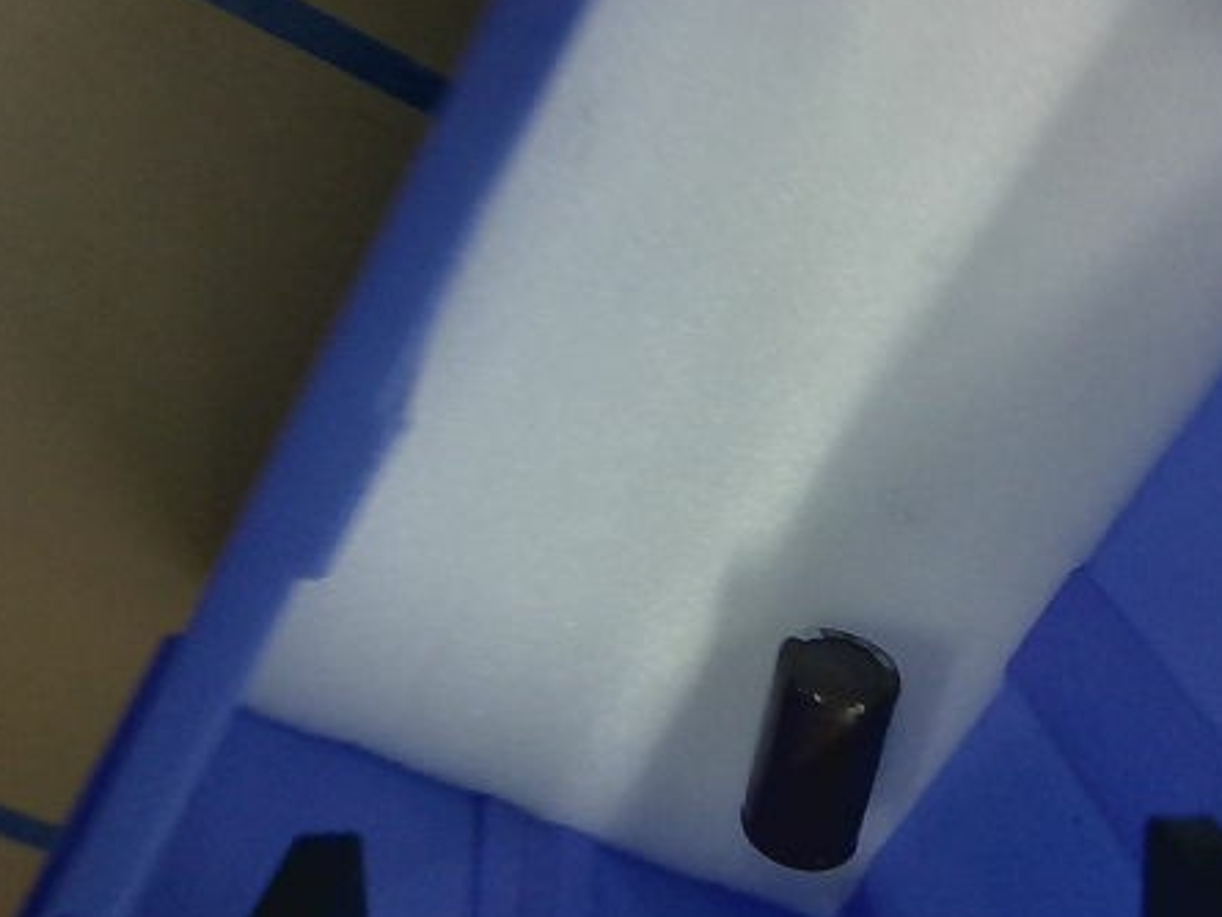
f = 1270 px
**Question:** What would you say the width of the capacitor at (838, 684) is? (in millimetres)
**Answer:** I'd say 32 mm.

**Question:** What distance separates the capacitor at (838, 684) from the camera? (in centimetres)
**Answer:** I'd estimate 34.0 cm.

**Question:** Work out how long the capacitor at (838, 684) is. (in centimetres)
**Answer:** Estimated 6.6 cm.

